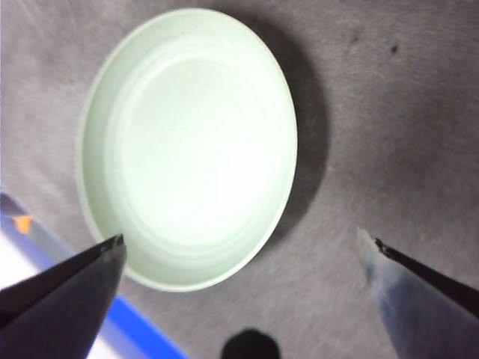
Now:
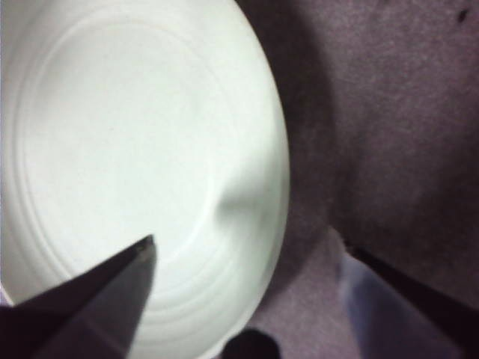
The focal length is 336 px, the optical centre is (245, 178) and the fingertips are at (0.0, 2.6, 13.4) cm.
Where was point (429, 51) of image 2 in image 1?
[377, 69]
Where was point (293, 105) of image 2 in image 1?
[301, 106]
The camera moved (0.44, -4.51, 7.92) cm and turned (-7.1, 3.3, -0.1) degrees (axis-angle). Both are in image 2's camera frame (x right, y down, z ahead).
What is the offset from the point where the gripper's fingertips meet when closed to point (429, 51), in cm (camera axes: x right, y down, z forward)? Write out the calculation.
Same point in image 1: (377, 69)
Lens distortion: small
Corrected for the turn = (377, 69) rotated by (7.1, -3.3, 0.1) degrees = (361, 24)
Parallax in x = 361 − 429 = -68 px
Pixels from centre = 361 − 245 = 116 px
Depth = (focal length × move right − pixels from centre × move ahead) ÷ parallax = (336 × 0.44 − 116 × 7.92) ÷ (-68) = (147.84 − 918.72) ÷ (-68) = -770.88 ÷ (-68) = 11.3 cm
Right of the camera = (x − centre x) × depth ÷ focal length = (429 − 245) × 11.3 ÷ 336 = 6.2 cm
Down from the camera = (y − centre y) × depth ÷ focal length = (51 − 178) × 11.3 ÷ 336 = -4.3 cm
Offset = (right, down, depth) − fingertips = (6.2, -4.3, 11.3) − (0.0, 2.6, 13.4) = (6.2, -6.9, -2.1) cm
If I closed now, would that point be between the fingertips? no
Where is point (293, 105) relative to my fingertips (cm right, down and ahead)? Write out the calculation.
Same point in image 1: (301, 106)
Lens distortion: small
Corrected for the turn = (301, 106) rotated by (7.1, -3.3, 0.1) degrees = (283, 62)
Parallax in y = 62 − 105 = -43 px
Pixels from centre = 62 − 178 = -116 px
Depth = (focal length × move down − pixels from centre × move ahead) ÷ parallax = (336 × (-4.51) − (-116) × 7.92) ÷ (-43) = (-1515.36 − (-918.72)) ÷ (-43) = -596.64 ÷ (-43) = 13.9 cm
Right of the camera = (x − centre x) × depth ÷ focal length = (293 − 245) × 13.9 ÷ 336 = 2.0 cm
Down from the camera = (y − centre y) × depth ÷ focal length = (105 − 178) × 13.9 ÷ 336 = -3.0 cm
Offset = (right, down, depth) − fingertips = (2.0, -3.0, 13.9) − (0.0, 2.6, 13.4) = (2.0, -5.6, 0.5) cm
If I closed now, would that point be between the fingertips? no
